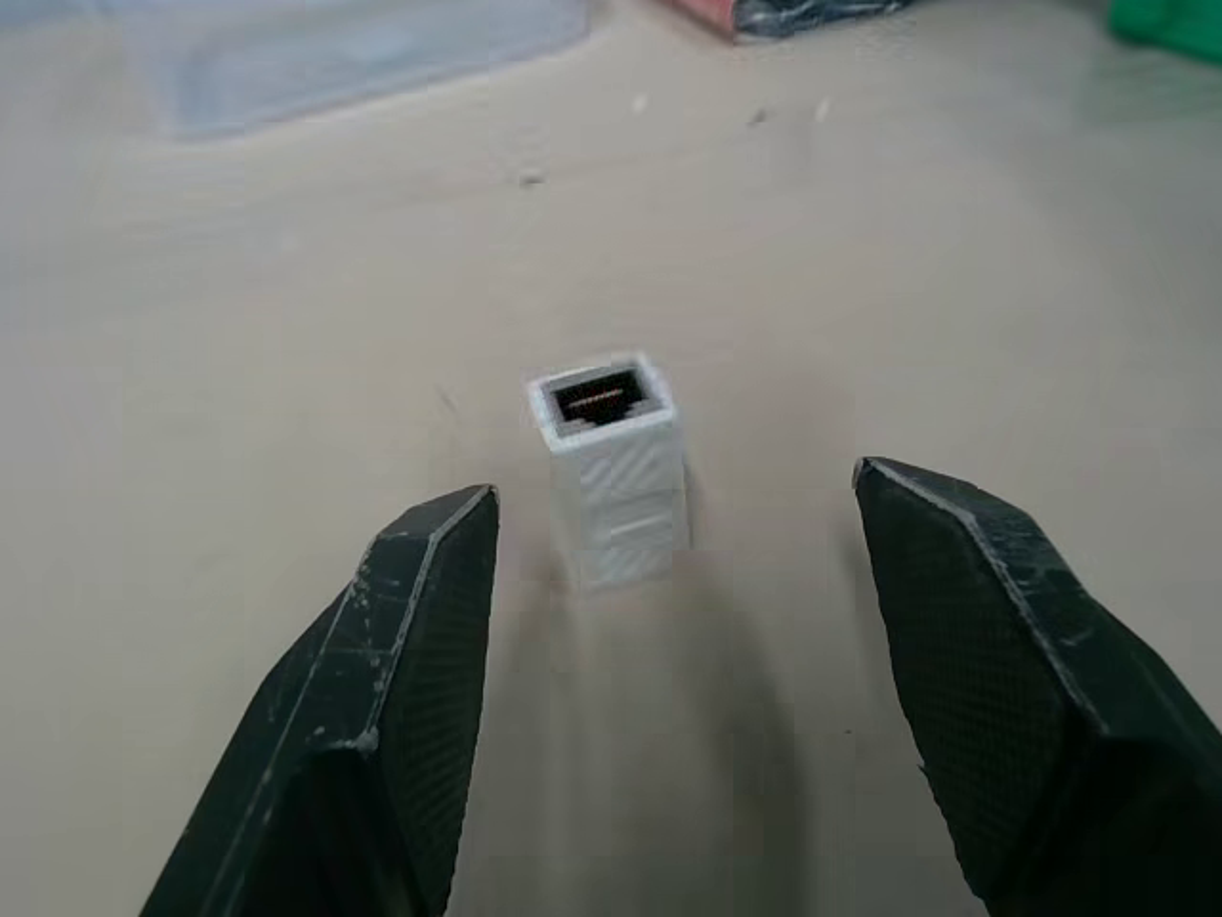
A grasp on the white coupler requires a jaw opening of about 1.9 centimetres.
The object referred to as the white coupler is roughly 3.5 centimetres long.
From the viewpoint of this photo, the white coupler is 10.8 centimetres away.
